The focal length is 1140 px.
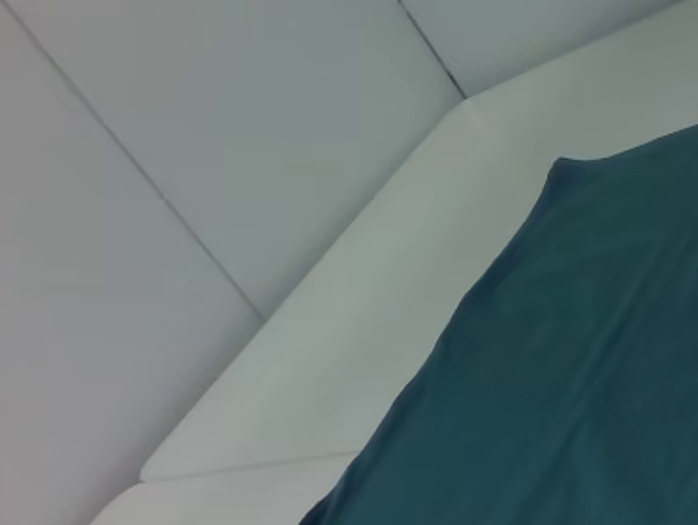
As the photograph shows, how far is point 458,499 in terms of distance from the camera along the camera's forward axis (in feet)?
1.975

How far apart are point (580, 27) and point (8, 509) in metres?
0.730

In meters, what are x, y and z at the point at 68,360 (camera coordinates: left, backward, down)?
(0.237, -0.990, 0.083)

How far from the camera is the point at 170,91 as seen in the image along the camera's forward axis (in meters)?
1.108

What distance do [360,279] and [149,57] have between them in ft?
0.979

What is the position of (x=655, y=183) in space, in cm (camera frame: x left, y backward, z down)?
(-21.3, -78.0, -5.5)

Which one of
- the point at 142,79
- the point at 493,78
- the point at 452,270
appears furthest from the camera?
the point at 493,78

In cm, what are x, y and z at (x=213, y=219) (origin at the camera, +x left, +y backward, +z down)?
(13.1, -111.4, -4.2)

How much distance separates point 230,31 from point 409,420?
58.4 cm

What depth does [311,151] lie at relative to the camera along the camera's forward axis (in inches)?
47.60

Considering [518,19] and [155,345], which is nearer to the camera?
[155,345]

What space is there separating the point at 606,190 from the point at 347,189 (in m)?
0.451

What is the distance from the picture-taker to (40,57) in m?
1.026

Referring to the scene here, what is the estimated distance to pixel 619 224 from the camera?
2.487 ft

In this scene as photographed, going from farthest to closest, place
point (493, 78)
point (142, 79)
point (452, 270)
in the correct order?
1. point (493, 78)
2. point (142, 79)
3. point (452, 270)

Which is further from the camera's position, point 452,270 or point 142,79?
point 142,79

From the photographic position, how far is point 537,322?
71.6 centimetres

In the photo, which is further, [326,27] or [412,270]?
[326,27]

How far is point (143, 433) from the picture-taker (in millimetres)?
1023

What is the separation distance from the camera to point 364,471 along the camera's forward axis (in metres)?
0.700

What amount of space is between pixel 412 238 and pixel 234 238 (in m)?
0.193

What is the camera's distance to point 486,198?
994mm

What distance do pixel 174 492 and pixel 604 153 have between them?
42.8cm
